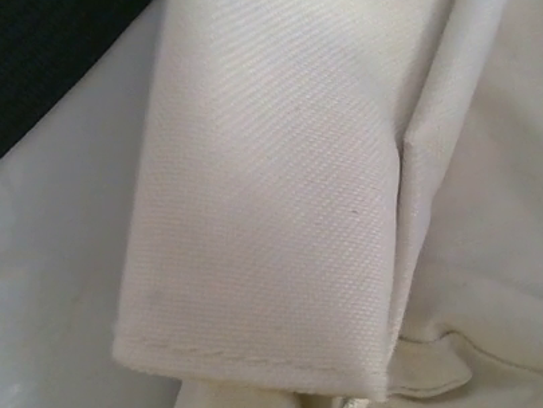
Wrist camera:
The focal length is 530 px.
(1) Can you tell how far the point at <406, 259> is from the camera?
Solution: 120 millimeters
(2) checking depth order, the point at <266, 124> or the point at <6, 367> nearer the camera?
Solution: the point at <266, 124>
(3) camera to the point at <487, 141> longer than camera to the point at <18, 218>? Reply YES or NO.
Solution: YES
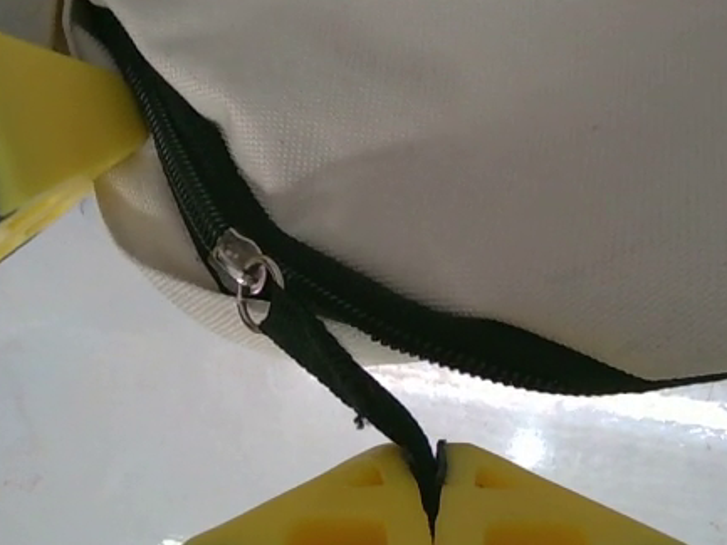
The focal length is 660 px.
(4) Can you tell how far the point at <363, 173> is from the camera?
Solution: 156 millimeters
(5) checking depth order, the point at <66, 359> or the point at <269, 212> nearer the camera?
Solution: the point at <269, 212>
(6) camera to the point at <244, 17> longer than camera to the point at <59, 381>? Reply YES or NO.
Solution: NO
